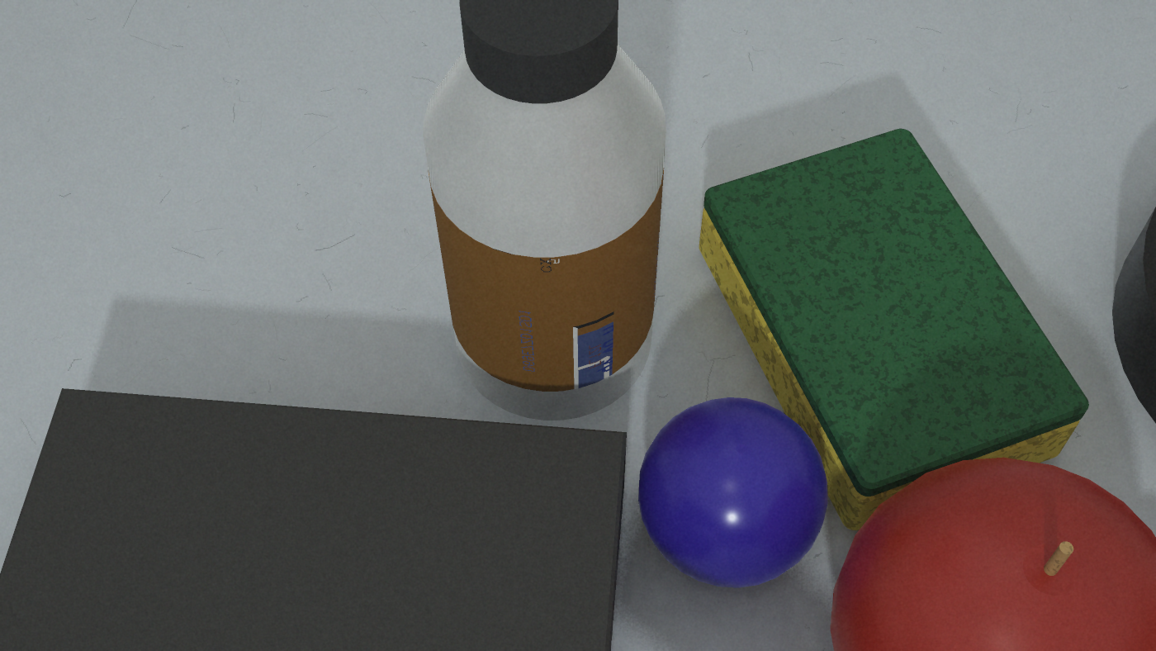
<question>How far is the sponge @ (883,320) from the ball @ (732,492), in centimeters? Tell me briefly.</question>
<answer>Looks like 6.8 cm.</answer>
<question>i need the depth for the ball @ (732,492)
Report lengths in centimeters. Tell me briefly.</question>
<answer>Roughly 29.2 cm from the viewpoint.</answer>
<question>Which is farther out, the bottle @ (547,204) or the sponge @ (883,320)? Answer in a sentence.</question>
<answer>It would be the sponge.</answer>
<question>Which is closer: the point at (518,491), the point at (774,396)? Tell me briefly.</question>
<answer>The point at (518,491), by the look of it.</answer>
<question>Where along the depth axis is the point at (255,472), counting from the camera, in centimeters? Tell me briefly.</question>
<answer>Somewhere near 30.8 cm.</answer>
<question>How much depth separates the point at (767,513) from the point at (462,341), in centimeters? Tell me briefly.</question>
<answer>4.6 cm.</answer>
